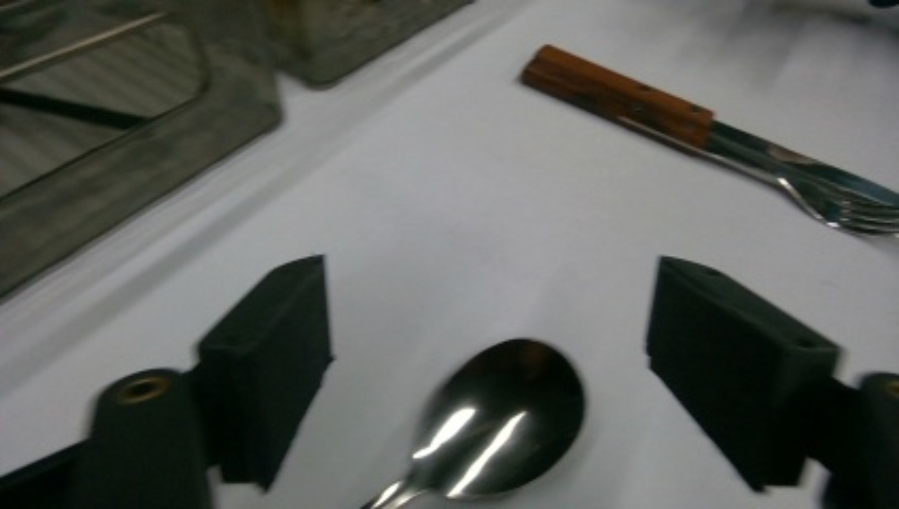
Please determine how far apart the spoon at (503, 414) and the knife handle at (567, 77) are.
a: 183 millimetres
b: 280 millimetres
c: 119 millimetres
a
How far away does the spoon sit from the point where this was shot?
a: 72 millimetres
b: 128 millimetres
b
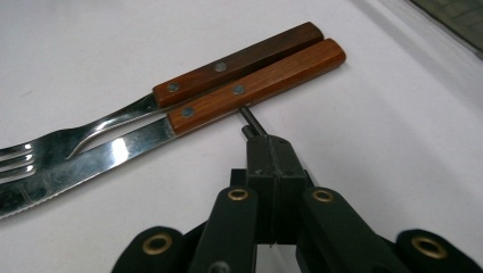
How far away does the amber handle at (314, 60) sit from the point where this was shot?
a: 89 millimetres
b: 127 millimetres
b
